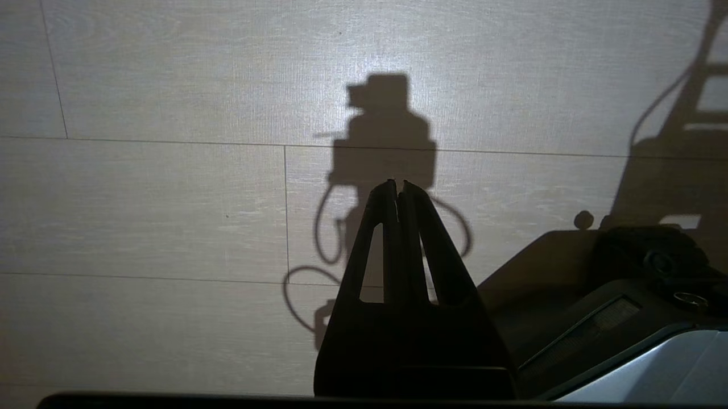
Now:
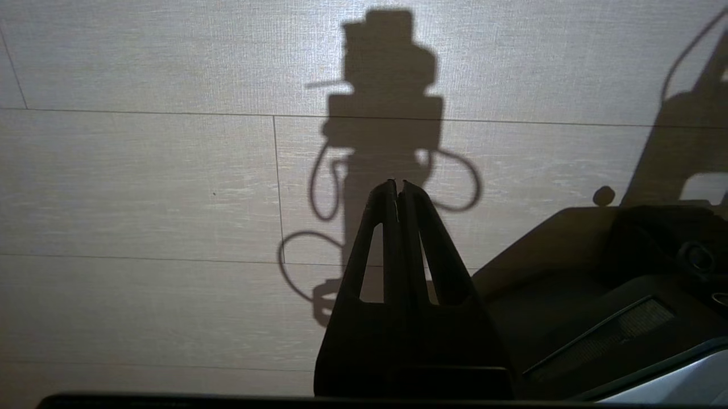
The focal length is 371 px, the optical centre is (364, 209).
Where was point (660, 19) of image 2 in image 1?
[616, 66]
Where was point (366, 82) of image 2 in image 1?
[367, 117]
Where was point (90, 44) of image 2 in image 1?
[129, 83]
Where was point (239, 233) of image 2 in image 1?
[248, 253]
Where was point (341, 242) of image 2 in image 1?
[343, 262]
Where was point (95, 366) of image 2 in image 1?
[97, 389]
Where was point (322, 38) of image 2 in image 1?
[329, 79]
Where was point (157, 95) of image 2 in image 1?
[183, 127]
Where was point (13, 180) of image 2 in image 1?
[46, 202]
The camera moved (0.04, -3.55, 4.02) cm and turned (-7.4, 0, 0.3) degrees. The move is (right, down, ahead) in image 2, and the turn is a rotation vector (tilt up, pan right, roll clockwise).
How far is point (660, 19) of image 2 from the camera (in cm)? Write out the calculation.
Same point in image 1: (616, 66)
Lens distortion: small
Corrected for the turn = (616, 66) rotated by (7.4, 0, -0.3) degrees = (631, 6)
Parallax in x = 631 − 660 = -29 px
Pixels from centre = 631 − 364 = 267 px
Depth = (focal length × move right − pixels from centre × move ahead) ÷ parallax = (371 × 0.04 − 267 × 4.02) ÷ (-29) = (14.84 − 1073.34) ÷ (-29) = -1058.5 ÷ (-29) = 36.5 cm
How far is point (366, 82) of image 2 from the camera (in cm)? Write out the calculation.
Same point in image 1: (367, 117)
Lens distortion: small
Corrected for the turn = (367, 117) rotated by (7.4, 0, -0.3) degrees = (366, 64)
Parallax in y = 64 − 82 = -18 px
Pixels from centre = 64 − 209 = -145 px
Depth = (focal length × move down − pixels from centre × move ahead) ÷ parallax = (371 × (-3.55) − (-145) × 4.02) ÷ (-18) = (-1317.05 − (-582.9)) ÷ (-18) = -734.15 ÷ (-18) = 40.8 cm
